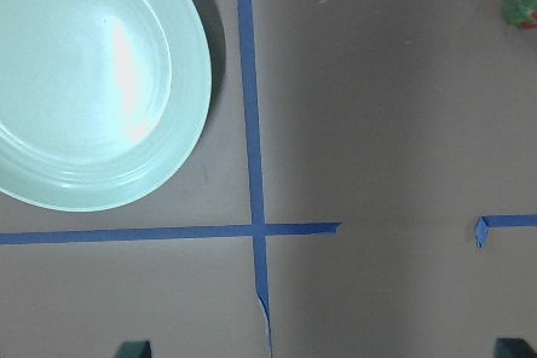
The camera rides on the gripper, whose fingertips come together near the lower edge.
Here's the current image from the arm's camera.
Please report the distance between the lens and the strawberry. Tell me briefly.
The depth is 33.4 cm.
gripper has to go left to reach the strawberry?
No.
